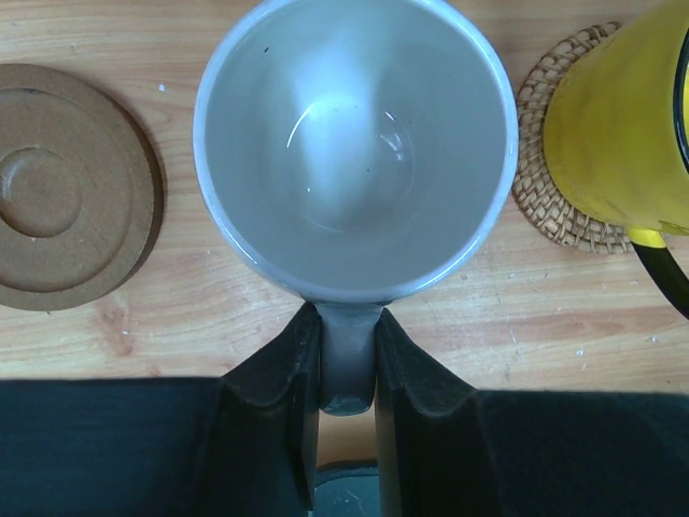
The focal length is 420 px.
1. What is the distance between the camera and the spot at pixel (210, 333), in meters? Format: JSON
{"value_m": 0.210}
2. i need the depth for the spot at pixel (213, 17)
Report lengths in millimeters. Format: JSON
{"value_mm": 188}
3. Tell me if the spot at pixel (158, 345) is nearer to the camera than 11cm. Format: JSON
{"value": false}
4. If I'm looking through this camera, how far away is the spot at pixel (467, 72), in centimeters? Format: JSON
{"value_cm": 10.8}
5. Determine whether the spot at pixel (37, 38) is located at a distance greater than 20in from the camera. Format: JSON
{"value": false}
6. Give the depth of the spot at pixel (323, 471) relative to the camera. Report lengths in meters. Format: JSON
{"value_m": 0.209}
